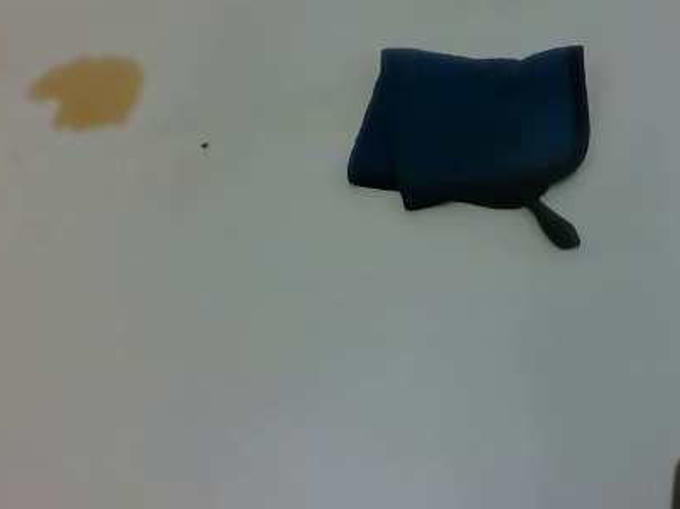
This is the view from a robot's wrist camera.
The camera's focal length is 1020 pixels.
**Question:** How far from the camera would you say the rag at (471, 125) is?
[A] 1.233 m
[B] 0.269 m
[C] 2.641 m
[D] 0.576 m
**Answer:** D

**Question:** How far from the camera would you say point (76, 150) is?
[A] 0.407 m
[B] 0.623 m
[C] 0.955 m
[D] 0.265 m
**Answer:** B

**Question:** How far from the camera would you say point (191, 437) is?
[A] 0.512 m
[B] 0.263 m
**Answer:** A

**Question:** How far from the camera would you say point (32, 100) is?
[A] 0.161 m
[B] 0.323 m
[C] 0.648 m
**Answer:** C

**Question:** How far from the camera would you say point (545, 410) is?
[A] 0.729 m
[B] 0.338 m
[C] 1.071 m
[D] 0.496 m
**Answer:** D

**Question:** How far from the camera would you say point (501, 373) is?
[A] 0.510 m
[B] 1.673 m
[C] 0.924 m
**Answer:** A

